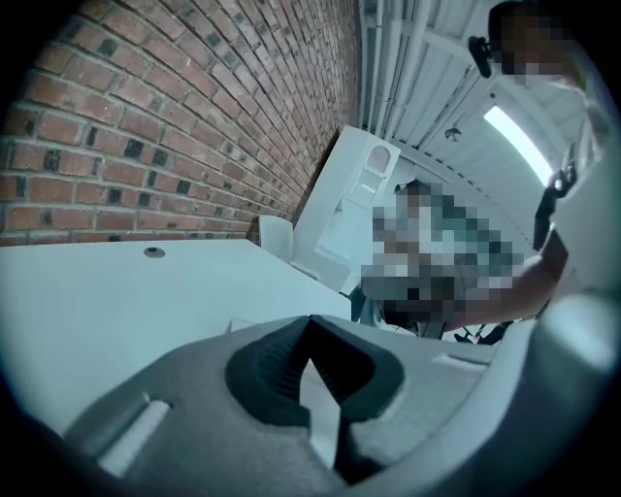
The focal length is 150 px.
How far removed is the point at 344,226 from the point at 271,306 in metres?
1.95

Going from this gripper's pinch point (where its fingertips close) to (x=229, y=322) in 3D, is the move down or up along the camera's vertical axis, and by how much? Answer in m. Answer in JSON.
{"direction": "down", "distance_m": 0.094}

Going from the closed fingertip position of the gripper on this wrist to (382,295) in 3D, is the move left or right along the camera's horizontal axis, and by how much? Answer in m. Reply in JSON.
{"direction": "right", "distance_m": 0.087}

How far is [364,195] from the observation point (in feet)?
3.86

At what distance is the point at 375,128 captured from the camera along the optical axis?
5.238ft

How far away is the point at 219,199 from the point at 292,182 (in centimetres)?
57.9

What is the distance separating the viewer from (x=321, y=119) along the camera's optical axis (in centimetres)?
83.4

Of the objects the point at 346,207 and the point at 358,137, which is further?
the point at 346,207

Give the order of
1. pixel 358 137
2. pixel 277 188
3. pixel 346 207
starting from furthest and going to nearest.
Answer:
pixel 346 207, pixel 358 137, pixel 277 188

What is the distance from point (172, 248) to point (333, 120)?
1359 mm

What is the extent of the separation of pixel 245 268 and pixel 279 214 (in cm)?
64.6

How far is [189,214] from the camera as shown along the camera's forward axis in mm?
417

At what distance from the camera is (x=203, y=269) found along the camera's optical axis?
1.139 ft

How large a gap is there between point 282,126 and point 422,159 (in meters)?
2.58

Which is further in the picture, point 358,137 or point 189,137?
point 358,137

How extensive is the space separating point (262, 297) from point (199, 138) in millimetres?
501

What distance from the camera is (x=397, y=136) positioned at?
1.89m

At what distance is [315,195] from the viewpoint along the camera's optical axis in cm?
119.6

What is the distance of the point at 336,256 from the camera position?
1.35 meters

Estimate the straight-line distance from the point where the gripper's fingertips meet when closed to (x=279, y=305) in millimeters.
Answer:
301

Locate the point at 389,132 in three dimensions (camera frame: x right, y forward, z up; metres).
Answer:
(1.044, 1.481, 1.477)

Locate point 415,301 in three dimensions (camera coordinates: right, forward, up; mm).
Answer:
(141, 163, -73)

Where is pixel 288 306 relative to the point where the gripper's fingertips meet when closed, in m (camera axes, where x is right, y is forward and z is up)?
(-0.065, 0.280, -0.114)

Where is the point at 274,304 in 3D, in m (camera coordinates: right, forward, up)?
(-0.093, 0.369, -0.155)

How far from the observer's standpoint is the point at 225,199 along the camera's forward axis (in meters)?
0.54

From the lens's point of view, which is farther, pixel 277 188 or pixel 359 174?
pixel 359 174

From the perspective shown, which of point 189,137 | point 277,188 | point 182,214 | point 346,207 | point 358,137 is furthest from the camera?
point 346,207
